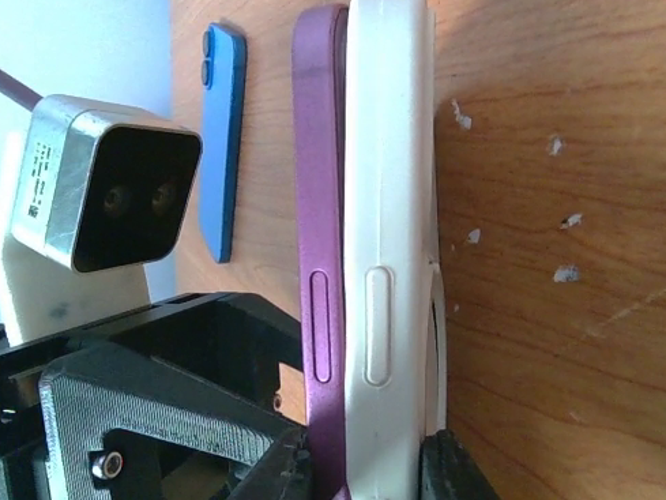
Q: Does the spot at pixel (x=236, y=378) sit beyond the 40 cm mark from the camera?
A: no
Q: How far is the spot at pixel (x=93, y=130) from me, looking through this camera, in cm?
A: 13.2 cm
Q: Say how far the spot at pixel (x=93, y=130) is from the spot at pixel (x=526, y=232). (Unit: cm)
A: 10.6 cm
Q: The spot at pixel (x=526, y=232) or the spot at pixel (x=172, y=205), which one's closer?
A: the spot at pixel (x=526, y=232)
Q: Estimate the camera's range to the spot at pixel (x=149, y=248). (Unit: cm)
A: 16.5 cm
